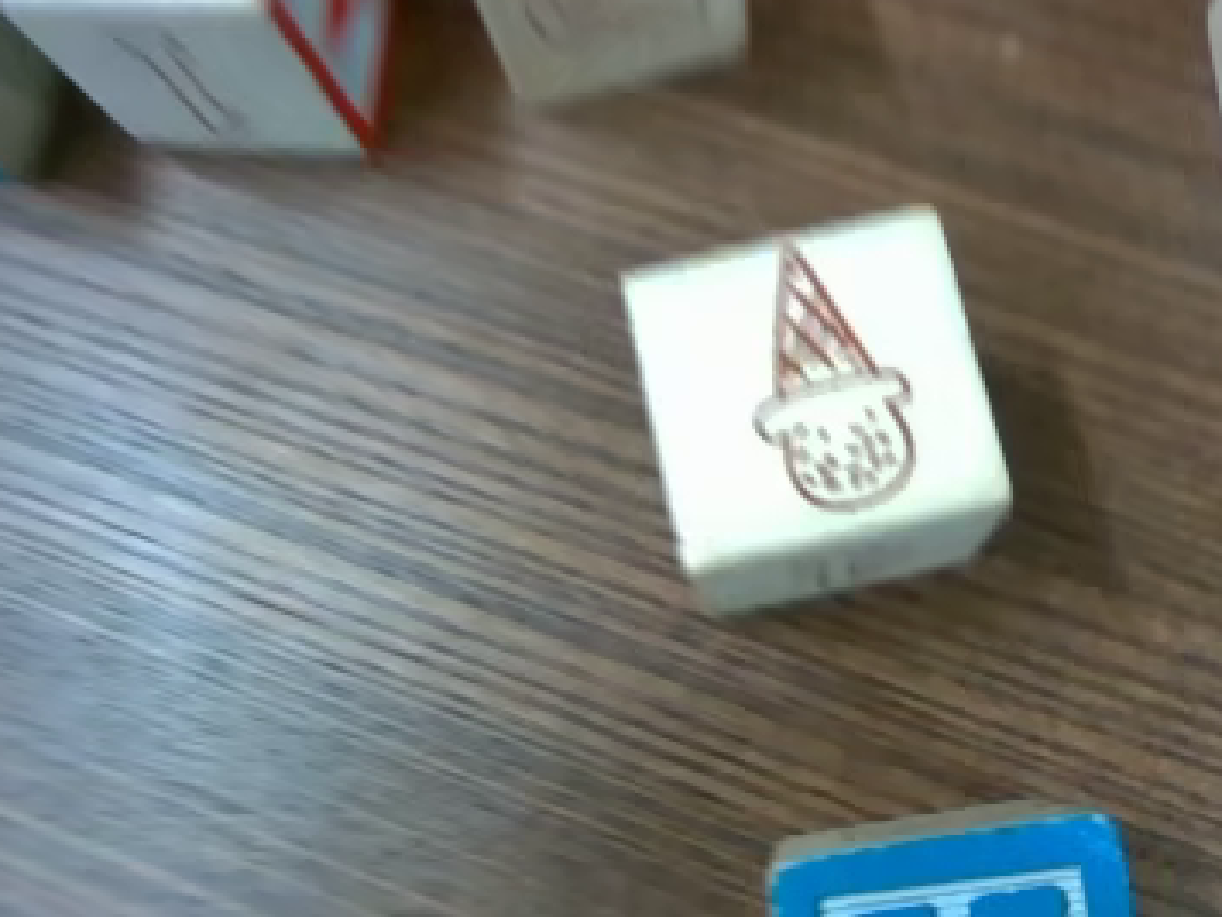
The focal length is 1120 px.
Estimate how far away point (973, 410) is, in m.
0.106
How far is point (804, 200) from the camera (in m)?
0.141
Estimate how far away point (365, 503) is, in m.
0.138
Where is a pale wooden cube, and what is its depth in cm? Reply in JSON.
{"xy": [221, 66], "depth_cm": 12.6}
